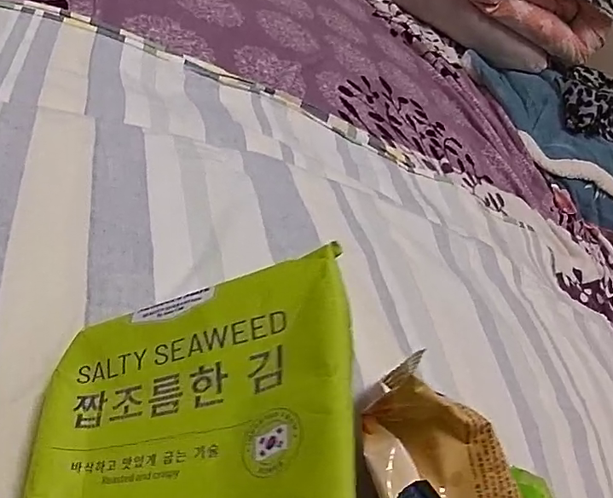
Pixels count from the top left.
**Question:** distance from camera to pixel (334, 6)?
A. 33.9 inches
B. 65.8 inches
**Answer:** A

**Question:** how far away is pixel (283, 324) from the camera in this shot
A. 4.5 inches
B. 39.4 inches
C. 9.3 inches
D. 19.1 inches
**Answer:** A

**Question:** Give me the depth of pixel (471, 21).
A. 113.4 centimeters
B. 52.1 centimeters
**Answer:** A

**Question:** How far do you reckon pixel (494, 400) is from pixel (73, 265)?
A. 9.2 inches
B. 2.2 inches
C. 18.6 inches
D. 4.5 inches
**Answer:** A

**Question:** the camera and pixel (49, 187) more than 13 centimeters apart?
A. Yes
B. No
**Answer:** A

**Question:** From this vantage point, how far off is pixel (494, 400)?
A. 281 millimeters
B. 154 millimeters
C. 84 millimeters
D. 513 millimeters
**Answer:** A

